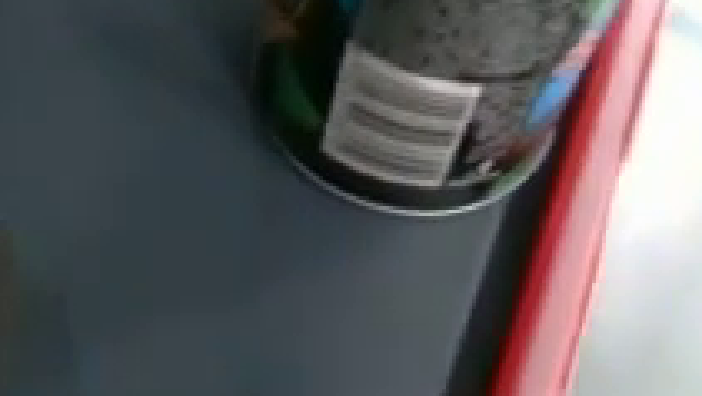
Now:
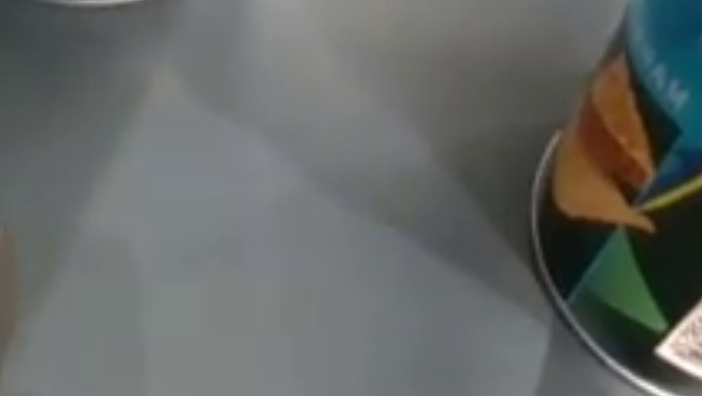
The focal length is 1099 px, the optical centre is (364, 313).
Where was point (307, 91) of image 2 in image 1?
out of view
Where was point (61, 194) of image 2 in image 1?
out of view
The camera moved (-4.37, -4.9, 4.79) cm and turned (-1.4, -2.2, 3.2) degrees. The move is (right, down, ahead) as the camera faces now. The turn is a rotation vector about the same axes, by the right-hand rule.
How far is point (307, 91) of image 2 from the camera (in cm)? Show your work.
Match in image 1: out of view, so can't triangulate
Depth by eye ~ 19.6 cm
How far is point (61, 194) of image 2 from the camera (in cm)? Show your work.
Match in image 1: out of view, so can't triangulate
Depth by eye ~ 18.2 cm
